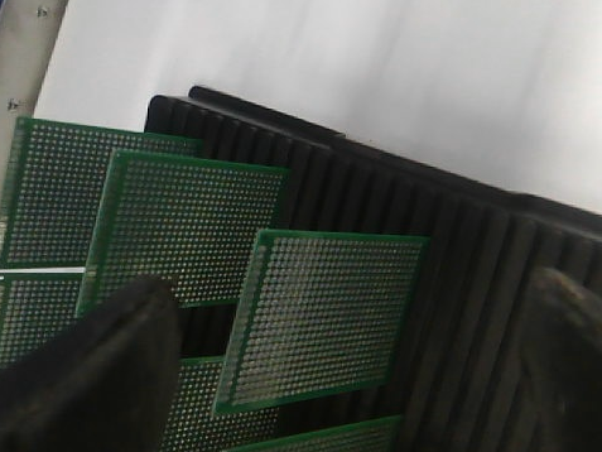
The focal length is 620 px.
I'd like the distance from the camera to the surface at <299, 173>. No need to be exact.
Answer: 0.26m.
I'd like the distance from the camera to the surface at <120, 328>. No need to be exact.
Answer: 0.09m.
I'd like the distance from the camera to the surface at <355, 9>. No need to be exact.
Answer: 0.28m.
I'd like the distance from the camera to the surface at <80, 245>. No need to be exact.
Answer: 0.26m.
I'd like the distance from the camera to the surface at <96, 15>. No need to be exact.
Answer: 0.36m.
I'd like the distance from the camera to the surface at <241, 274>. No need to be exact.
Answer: 0.26m.
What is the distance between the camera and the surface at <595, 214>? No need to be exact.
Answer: 0.23m.
